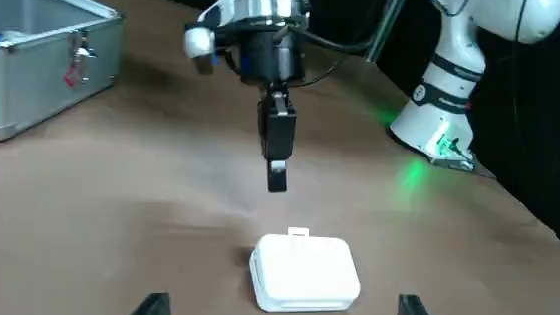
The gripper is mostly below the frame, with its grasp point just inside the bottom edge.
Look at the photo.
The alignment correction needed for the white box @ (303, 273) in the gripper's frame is 1 mm right and 79 mm down.
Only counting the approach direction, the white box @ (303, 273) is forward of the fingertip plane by 228 mm.
